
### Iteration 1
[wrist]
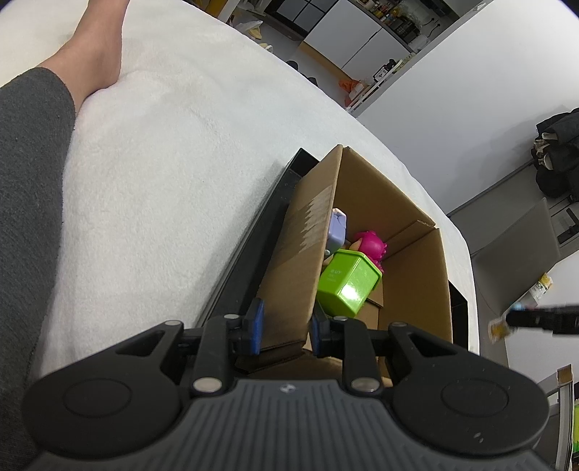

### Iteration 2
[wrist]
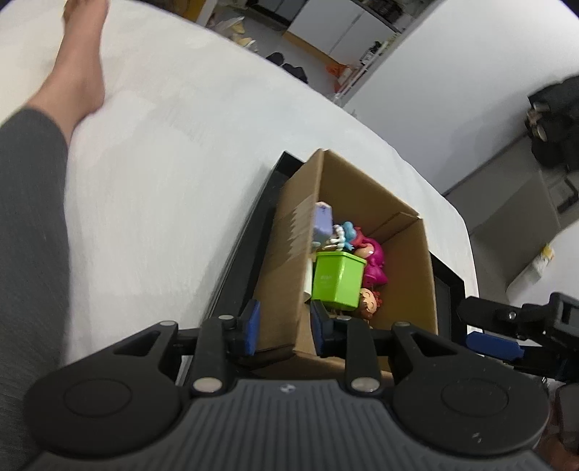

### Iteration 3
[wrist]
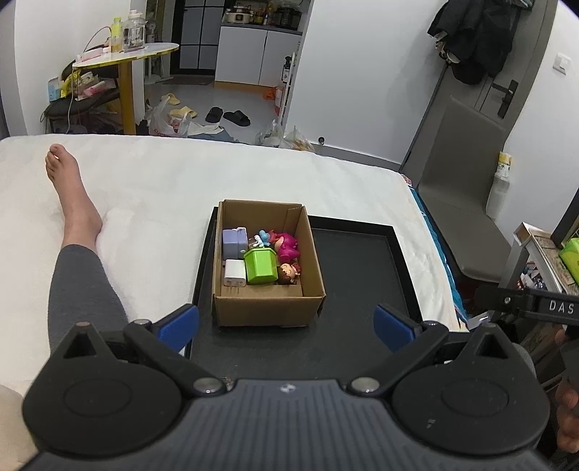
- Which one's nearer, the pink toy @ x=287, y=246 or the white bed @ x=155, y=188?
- the pink toy
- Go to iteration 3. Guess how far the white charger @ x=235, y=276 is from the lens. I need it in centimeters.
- about 43.1 cm
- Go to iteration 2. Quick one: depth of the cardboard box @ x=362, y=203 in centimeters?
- about 28.6 cm
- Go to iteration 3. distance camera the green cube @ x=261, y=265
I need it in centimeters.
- about 43.1 cm
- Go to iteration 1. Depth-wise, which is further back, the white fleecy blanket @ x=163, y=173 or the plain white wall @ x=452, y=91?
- the plain white wall
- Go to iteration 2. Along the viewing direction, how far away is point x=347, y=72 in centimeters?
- about 172.2 cm
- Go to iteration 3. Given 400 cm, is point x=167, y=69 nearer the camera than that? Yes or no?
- yes
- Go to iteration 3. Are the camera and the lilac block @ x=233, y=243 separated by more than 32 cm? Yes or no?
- yes
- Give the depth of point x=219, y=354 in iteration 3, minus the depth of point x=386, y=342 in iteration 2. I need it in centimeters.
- 28.0 cm
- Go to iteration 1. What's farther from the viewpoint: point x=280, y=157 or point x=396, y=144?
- point x=396, y=144
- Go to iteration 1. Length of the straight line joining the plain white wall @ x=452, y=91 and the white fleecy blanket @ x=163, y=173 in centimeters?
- about 152.8 cm
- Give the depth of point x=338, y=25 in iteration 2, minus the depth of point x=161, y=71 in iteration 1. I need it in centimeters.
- 154.6 cm
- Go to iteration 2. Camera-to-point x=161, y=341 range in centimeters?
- about 7.7 cm
